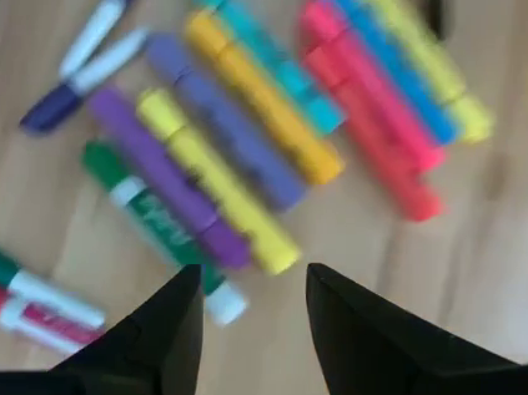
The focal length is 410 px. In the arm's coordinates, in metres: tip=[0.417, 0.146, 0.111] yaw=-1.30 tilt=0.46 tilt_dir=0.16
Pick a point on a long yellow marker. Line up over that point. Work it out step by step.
Long yellow marker: pixel (273, 249)
Going straight down, the gripper lands at: (232, 271)
Offset right in the image ~ 0.022 m
Offset up in the image ~ 0.013 m
Image right, in the arm's axes = (cos(yaw), sin(yaw)) = (cos(-1.30), sin(-1.30)) = (0.267, -0.964)
Image up, in the arm's axes = (-sin(yaw), cos(yaw)) = (0.964, 0.267)
Move = offset right * image right + offset up * image up = 0.022 * (0.267, -0.964) + 0.013 * (0.964, 0.267) = (0.018, -0.018) m
Target = tip + move = (0.417, 0.146) + (0.018, -0.018) = (0.435, 0.128) m
Distance to move = sqrt(0.018**2 + (-0.018)**2) = 0.025 m
Already lined up (within 0.02 m)? 0.025 >= 0.02, so no
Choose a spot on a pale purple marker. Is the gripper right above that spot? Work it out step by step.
Pale purple marker: pixel (191, 206)
Going straight down, the gripper lands at: (232, 271)
Offset right in the image ~ -0.022 m
Offset up in the image ~ 0.034 m
Image right, in the arm's axes = (cos(yaw), sin(yaw)) = (cos(-1.30), sin(-1.30)) = (0.267, -0.964)
Image up, in the arm's axes = (-sin(yaw), cos(yaw)) = (0.964, 0.267)
Move = offset right * image right + offset up * image up = -0.022 * (0.267, -0.964) + 0.034 * (0.964, 0.267) = (0.027, 0.030) m
Target = tip + move = (0.417, 0.146) + (0.027, 0.030) = (0.444, 0.176) m
Distance to move = sqrt(0.027**2 + 0.030**2) = 0.040 m
Lined up (within 0.02 m)? 0.040 >= 0.02, so no
